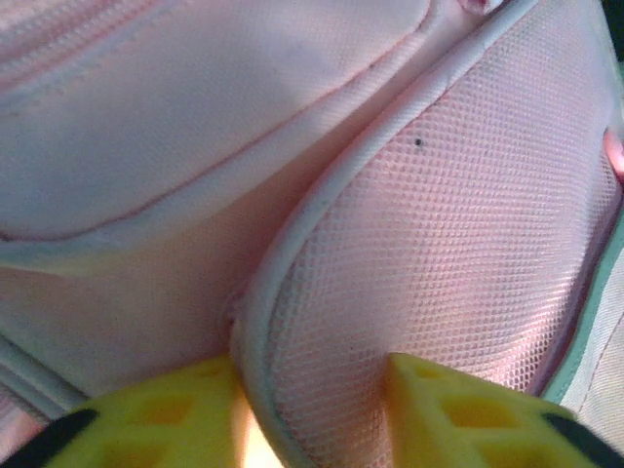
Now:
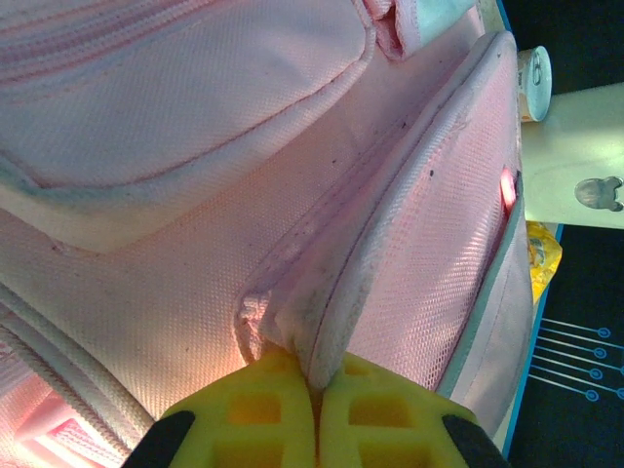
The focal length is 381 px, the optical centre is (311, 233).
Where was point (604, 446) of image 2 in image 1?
out of view
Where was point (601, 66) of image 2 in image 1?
out of view
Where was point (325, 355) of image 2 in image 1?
moved
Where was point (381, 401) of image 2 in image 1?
on the gripper
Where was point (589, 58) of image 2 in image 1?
out of view
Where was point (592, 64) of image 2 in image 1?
out of view
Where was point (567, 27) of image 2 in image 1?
out of view
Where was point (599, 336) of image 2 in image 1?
out of view
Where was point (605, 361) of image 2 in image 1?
out of view
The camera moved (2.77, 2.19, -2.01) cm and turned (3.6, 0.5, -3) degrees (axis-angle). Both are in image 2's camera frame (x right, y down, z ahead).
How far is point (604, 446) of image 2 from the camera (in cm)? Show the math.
Match in image 1: out of view, so can't triangulate
Estimated depth ~ 59.0 cm
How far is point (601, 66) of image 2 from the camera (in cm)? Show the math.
Match in image 1: out of view, so can't triangulate
Estimated depth ~ 49.5 cm
